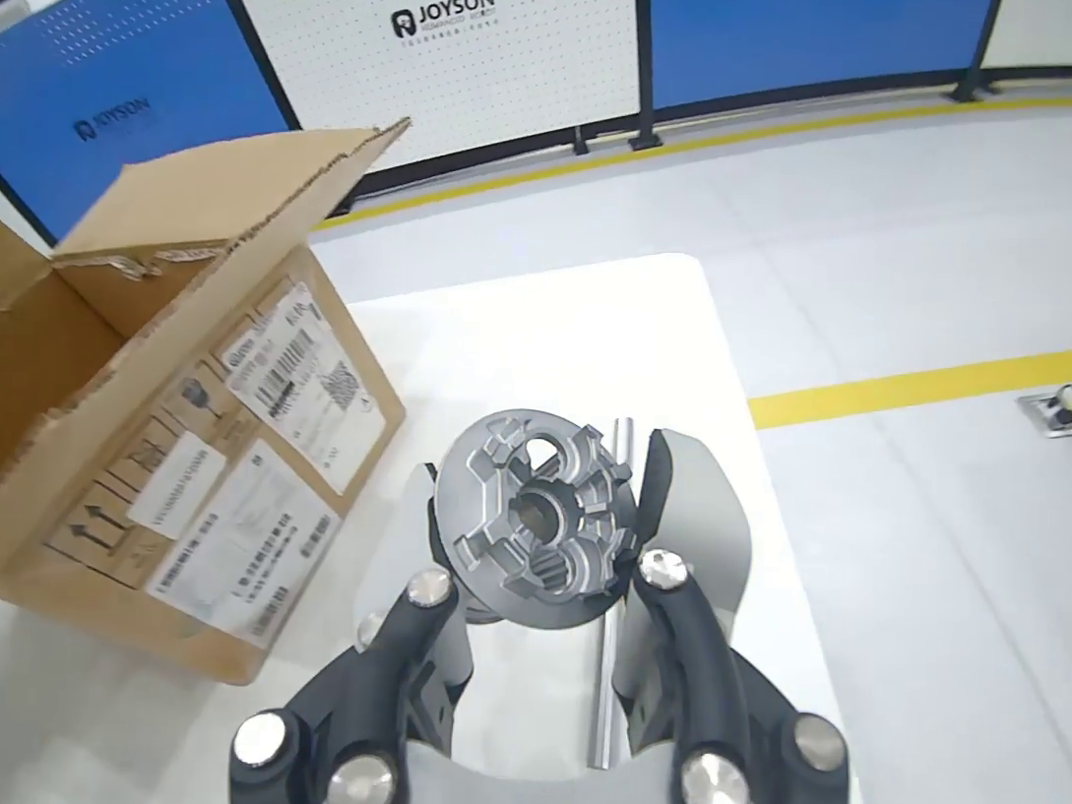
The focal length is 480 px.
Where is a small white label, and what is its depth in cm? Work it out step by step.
Position in the image: (174, 491)
Edge pixels: (150, 528), (207, 443)
Apparent span = √((207 − 150)² + (528 − 443)²) = 102 px
Real span ≈ 4.8 cm
Depth = focal length × real span / apparent span = 480 × 4.8 / 102 = 22.6 cm
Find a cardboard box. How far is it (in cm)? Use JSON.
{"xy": [169, 408], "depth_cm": 22.7}
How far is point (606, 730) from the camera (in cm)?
23.3
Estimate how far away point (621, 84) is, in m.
2.003
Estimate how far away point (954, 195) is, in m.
1.517
